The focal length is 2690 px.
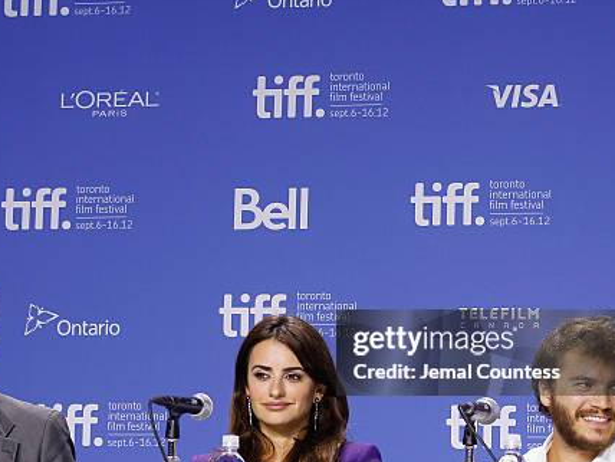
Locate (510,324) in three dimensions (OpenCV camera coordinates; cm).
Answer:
(69, 32, 915)

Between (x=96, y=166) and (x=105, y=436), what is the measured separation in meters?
1.01

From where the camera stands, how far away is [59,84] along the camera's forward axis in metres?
9.96

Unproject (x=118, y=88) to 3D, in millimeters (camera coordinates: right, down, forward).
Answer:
(-695, -523, 9868)

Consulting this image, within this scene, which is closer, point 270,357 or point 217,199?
point 270,357

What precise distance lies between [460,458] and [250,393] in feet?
5.83

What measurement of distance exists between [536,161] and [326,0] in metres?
1.01

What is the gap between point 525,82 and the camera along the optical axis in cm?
934

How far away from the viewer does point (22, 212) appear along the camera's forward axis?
32.3 feet

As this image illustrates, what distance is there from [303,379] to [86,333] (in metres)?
2.37

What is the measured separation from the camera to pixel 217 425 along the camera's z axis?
9319mm

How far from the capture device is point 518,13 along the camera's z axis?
942cm

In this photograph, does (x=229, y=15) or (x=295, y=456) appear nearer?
(x=295, y=456)

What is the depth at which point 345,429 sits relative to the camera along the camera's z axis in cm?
746

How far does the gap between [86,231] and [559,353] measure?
6.14 feet

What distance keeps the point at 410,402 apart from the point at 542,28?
1.38m

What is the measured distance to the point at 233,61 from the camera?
9767 millimetres

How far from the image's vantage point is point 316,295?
936 centimetres

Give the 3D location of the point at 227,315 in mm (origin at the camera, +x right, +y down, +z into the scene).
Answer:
(-283, 301, 9518)

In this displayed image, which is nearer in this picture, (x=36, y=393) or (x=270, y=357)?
(x=270, y=357)

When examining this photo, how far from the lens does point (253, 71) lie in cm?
972
